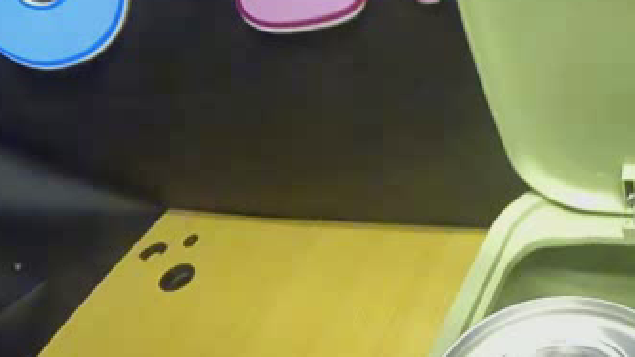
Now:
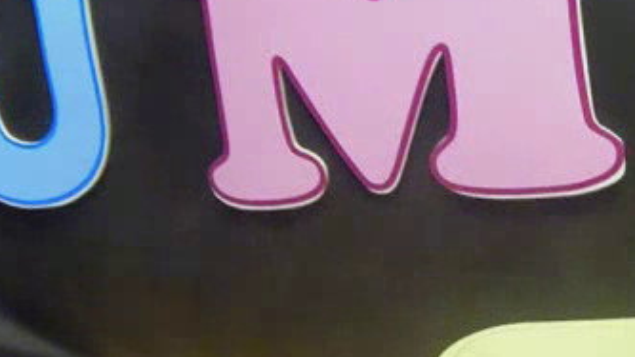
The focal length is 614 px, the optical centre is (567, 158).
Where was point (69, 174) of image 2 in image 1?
[93, 26]
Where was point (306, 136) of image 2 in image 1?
out of view
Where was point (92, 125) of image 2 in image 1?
out of view
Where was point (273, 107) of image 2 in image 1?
out of view
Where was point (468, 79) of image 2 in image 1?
out of view
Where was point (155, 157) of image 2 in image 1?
out of view
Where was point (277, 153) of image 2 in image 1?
out of view
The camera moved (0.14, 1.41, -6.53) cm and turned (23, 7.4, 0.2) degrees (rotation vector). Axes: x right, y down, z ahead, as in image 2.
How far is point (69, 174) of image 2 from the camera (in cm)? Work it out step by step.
Match in image 1: (93, 26)
Lens distortion: too large to triangulate
Depth by eye ≈ 45.1 cm
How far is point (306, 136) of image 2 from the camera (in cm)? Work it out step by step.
Match in image 1: out of view, so can't triangulate
Depth by eye ≈ 45.0 cm
